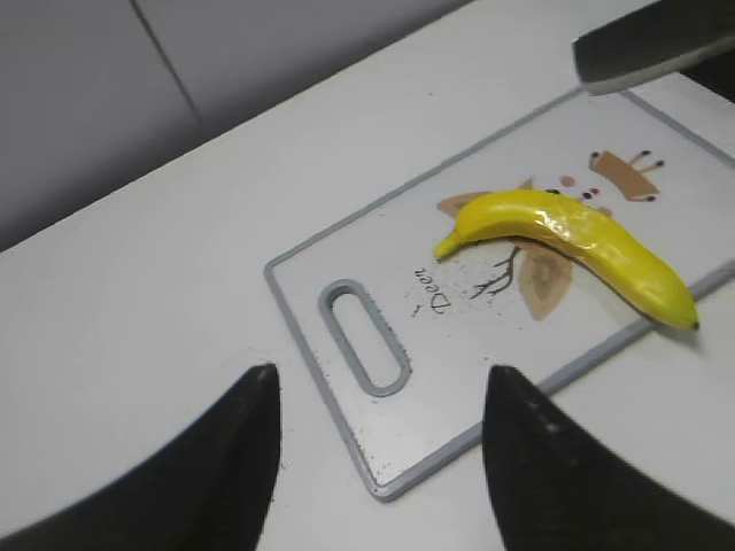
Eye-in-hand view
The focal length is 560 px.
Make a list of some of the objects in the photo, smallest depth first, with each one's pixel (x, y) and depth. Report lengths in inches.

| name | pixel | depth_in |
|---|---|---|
| yellow banana | [581, 233] | 15.9 |
| white cutting board | [451, 339] | 16.3 |

